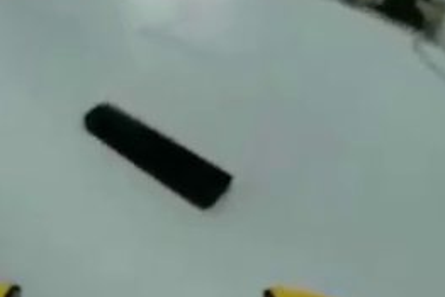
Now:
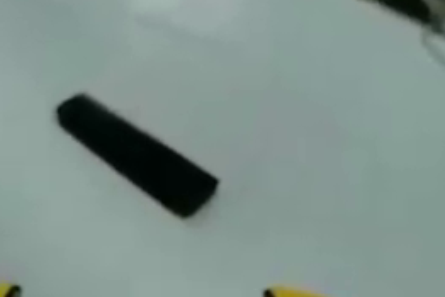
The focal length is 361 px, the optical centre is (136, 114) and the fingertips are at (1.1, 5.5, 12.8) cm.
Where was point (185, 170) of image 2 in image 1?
[200, 167]
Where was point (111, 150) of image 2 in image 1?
[134, 151]
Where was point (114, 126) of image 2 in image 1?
[135, 129]
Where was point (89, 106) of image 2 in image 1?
[112, 113]
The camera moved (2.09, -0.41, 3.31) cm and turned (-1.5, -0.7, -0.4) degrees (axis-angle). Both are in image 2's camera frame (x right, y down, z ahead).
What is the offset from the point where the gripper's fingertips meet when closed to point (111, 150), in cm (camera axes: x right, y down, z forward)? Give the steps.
Match in image 1: (134, 151)
Lens distortion: small
With the camera's turn undone = (134, 151) rotated by (1.5, 0.7, 0.4) degrees = (138, 141)
Parallax in x = 138 − 111 = 27 px
Pixels from centre = 138 − 136 = 2 px
Depth = (focal length × move right − pixels from centre × move ahead) ÷ parallax = (361 × 2.09 − 2 × 3.31) ÷ 27 = (754.49 − 6.62) ÷ 27 = 747.87 ÷ 27 = 27.7 cm
Right of the camera = (x − centre x) × depth ÷ focal length = (111 − 136) × 27.7 ÷ 361 = -1.9 cm
Down from the camera = (y − centre y) × depth ÷ focal length = (150 − 114) × 27.7 ÷ 361 = 2.8 cm
From the fingertips = (right, down, depth) − fingertips = (-1.9, 2.8, 27.7) − (1.1, 5.5, 12.8) = (-3.0, -2.7, 14.9) cm
Is that point where the fingertips would close? no
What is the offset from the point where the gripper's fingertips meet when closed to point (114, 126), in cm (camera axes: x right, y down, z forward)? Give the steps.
Match in image 1: (135, 129)
Lens distortion: small
With the camera's turn undone = (135, 129) rotated by (1.5, 0.7, 0.4) degrees = (139, 120)
Parallax in x = 139 − 114 = 25 px
Pixels from centre = 139 − 136 = 3 px
Depth = (focal length × move right − pixels from centre × move ahead) ÷ parallax = (361 × 2.09 − 3 × 3.31) ÷ 25 = (754.49 − 9.93) ÷ 25 = 744.56 ÷ 25 = 29.8 cm
Right of the camera = (x − centre x) × depth ÷ focal length = (114 − 136) × 29.8 ÷ 361 = -1.8 cm
Down from the camera = (y − centre y) × depth ÷ focal length = (126 − 114) × 29.8 ÷ 361 = 1.0 cm
From the fingertips = (right, down, depth) − fingertips = (-1.8, 1.0, 29.8) − (1.1, 5.5, 12.8) = (-2.9, -4.5, 17.0) cm
Is that point where the fingertips would close? no
